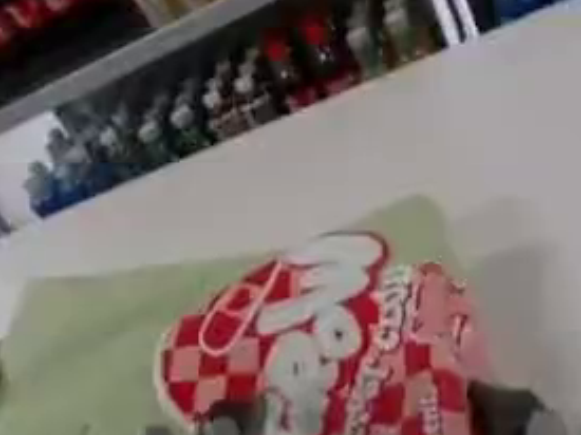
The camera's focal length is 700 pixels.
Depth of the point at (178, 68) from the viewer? The point at (178, 68) sits about 149.2 cm away.
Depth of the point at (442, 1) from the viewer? The point at (442, 1) sits about 101.1 cm away.
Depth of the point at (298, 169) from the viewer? The point at (298, 169) sits about 42.1 cm away.
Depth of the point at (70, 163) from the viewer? The point at (70, 163) sits about 142.5 cm away.
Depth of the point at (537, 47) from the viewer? The point at (537, 47) sits about 39.0 cm away.
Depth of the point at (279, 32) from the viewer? The point at (279, 32) sits about 128.1 cm away.
